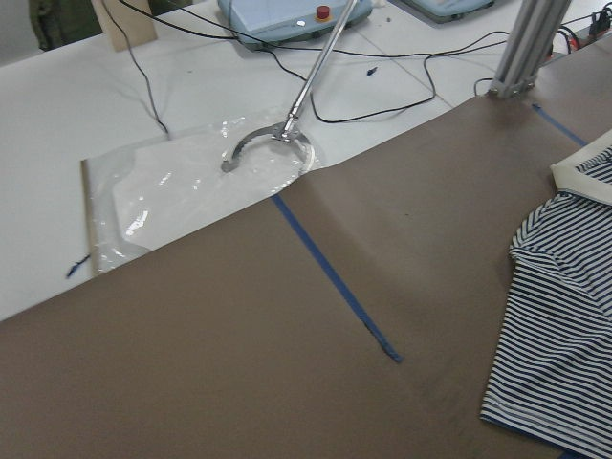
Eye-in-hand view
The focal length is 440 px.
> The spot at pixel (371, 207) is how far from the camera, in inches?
21.5 inches
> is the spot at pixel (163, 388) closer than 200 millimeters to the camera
No
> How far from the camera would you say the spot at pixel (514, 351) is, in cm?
43.8 centimeters
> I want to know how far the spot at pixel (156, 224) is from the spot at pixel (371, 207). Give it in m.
0.323 meters
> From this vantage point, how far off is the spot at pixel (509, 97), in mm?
658 millimeters
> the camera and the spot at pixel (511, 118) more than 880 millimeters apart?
No
